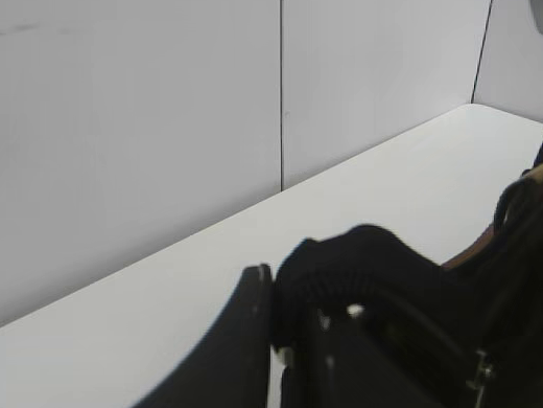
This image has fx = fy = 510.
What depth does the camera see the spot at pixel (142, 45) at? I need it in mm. 404 mm
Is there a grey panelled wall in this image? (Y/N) Y
